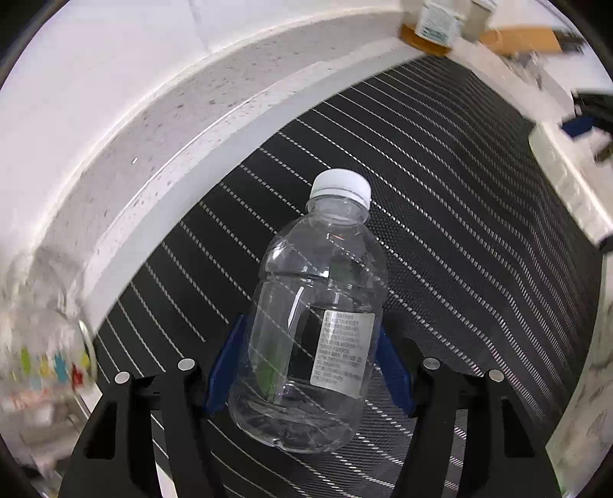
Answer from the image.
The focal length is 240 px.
1. Where along the depth axis is pixel [308, 171], counting from the camera in mm? Roughly is fine. Return JSON.
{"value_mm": 152}
2. Nearer to camera: pixel [144, 261], or pixel [219, 351]? Return JSON.
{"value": "pixel [219, 351]"}
3. How far does the camera sit from pixel [228, 123] in mm? Roughly is fine. Return JSON.
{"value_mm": 165}
4. Does pixel [266, 327] or pixel [386, 253] sit farther from the camera? Return JSON.
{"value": "pixel [386, 253]"}
5. Can you tell how far pixel [205, 299] is from the camera in mm? Roughly is fine. Return JSON.
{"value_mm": 131}
6. Next, the distance between pixel [144, 261] and pixel [205, 299]. Measure in mm. Roughly is fine. Return JSON.
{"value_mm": 59}
7. Can you measure pixel [219, 351] to pixel [386, 253] in mm? Roughly is fine. Return JSON.
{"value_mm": 107}
